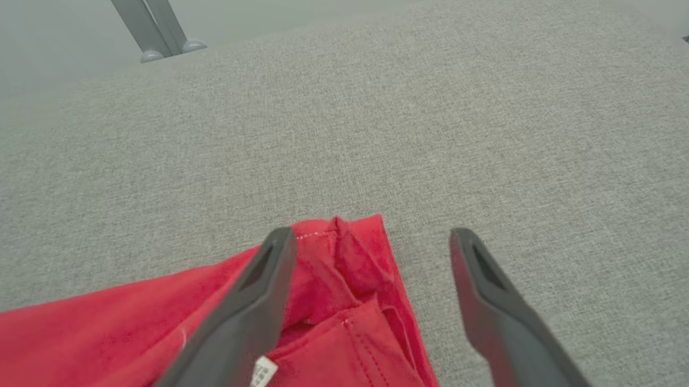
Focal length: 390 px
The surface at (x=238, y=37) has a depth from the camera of 61.9 centimetres.
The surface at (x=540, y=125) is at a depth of 23.2 centimetres.
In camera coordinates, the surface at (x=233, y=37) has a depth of 62.0 centimetres.
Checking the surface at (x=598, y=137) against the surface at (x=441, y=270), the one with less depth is the surface at (x=441, y=270).
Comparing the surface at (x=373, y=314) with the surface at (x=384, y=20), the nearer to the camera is the surface at (x=373, y=314).
